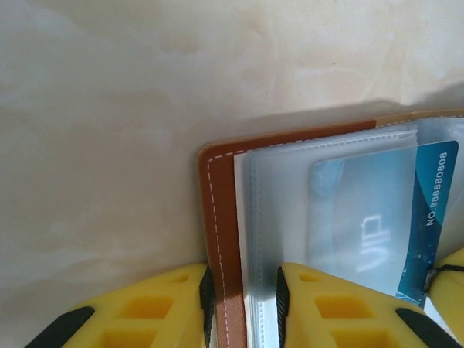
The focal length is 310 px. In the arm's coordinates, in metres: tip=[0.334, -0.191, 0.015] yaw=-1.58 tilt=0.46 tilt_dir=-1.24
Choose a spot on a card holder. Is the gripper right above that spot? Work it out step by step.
Card holder: pixel (220, 233)
Going straight down, the gripper lands at: (244, 276)
Offset right in the picture: about -0.008 m
Offset up in the picture: about 0.018 m
Picture right, in the arm's axes = (cos(yaw), sin(yaw)) = (cos(-1.58), sin(-1.58)) = (-0.009, -1.000)
Picture up, in the arm's axes = (-sin(yaw), cos(yaw)) = (1.000, -0.009)
Move = offset right * picture right + offset up * picture up = -0.008 * (-0.009, -1.000) + 0.018 * (1.000, -0.009) = (0.018, 0.008) m
New position = tip + move = (0.334, -0.191) + (0.018, 0.008) = (0.352, -0.183) m
Distance to move = sqrt(0.018^2 + 0.008^2) = 0.01970 m
Lined up (within 0.02 m)? 0.01970 < 0.02, so yes
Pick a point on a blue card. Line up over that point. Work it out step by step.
Blue card: pixel (436, 209)
Going straight down, the gripper lands at: (244, 276)
Offset right in the picture: about 0.068 m
Offset up in the picture: about 0.015 m
Picture right, in the arm's axes = (cos(yaw), sin(yaw)) = (cos(-1.58), sin(-1.58)) = (-0.009, -1.000)
Picture up, in the arm's axes = (-sin(yaw), cos(yaw)) = (1.000, -0.009)
Move = offset right * picture right + offset up * picture up = 0.068 * (-0.009, -1.000) + 0.015 * (1.000, -0.009) = (0.014, -0.068) m
New position = tip + move = (0.334, -0.191) + (0.014, -0.068) = (0.348, -0.259) m
Distance to move = sqrt(0.014^2 + (-0.068)^2) = 0.069 m
Lined up already (within 0.02 m)? 0.069 >= 0.02, so no
